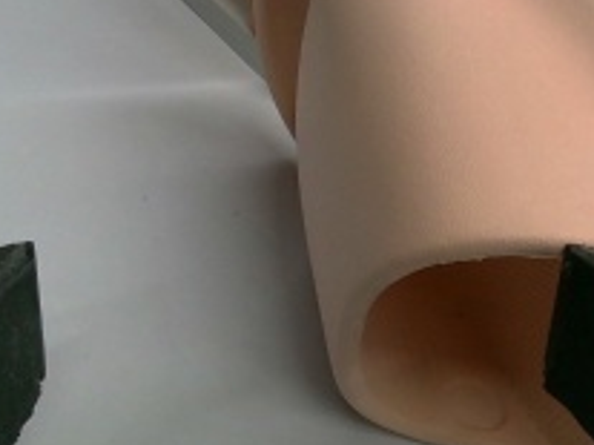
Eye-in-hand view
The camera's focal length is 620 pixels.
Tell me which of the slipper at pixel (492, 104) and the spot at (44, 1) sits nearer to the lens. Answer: the slipper at pixel (492, 104)
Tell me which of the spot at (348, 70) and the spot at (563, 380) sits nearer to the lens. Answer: the spot at (563, 380)
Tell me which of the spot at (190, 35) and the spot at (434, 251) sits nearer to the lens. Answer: the spot at (434, 251)
